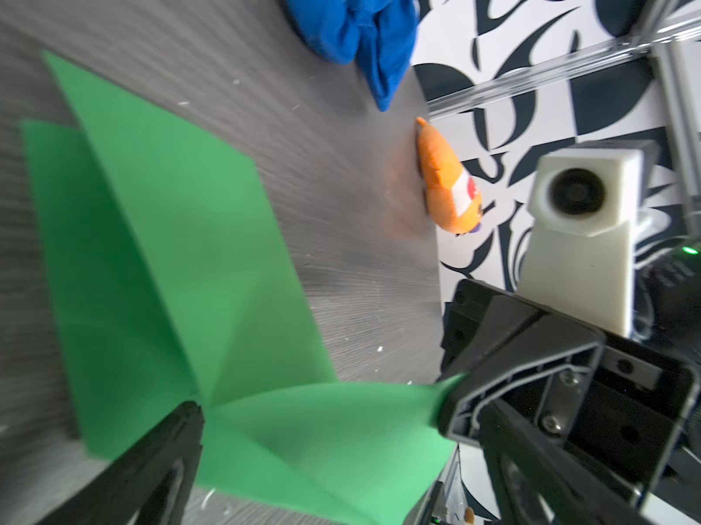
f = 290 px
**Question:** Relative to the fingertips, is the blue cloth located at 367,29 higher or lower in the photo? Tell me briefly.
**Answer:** The blue cloth located at 367,29 is higher in the photo.

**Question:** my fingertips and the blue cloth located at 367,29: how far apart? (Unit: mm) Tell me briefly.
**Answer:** 331 mm, roughly.

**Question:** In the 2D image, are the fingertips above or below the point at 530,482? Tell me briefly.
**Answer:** The fingertips appear above the point at 530,482 in the 2D image.

